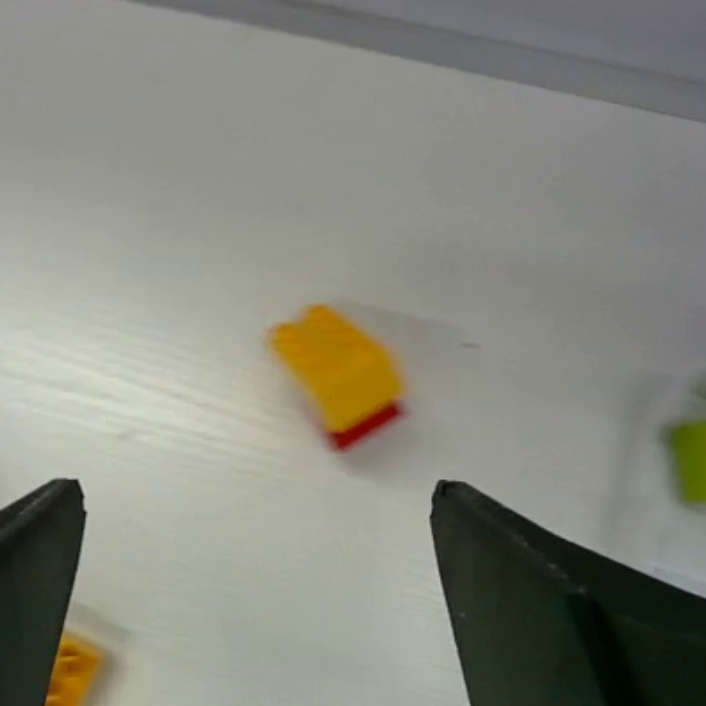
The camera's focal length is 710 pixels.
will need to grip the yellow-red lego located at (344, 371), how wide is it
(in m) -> I'd put it at 0.029 metres.
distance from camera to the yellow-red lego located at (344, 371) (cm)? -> Roughly 24.8 centimetres.
